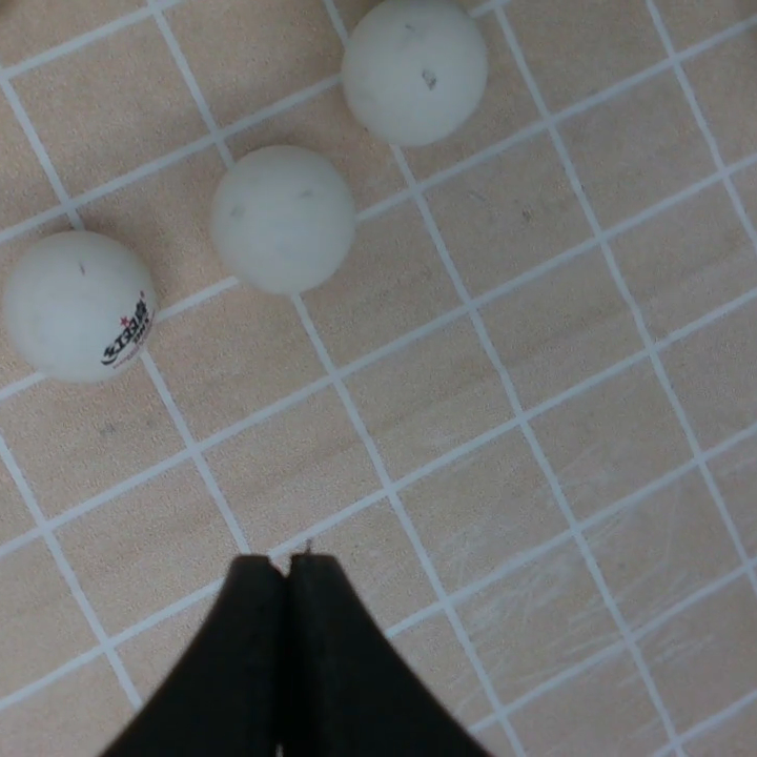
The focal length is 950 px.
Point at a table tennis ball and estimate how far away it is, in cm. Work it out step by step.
Pixel: (78, 301)
Opposite edges: (17, 263), (140, 348)
Size in pixels = √((140 - 17)² + (348 - 263)²) = 150 px
Physical size ≈ 3.7 cm
Distance = focal length · physical size / size in pixels = 950 · 3.7 / 150 = 23.4 cm
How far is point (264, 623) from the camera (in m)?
0.096
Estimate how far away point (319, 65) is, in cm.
28.2
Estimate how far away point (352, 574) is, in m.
0.288
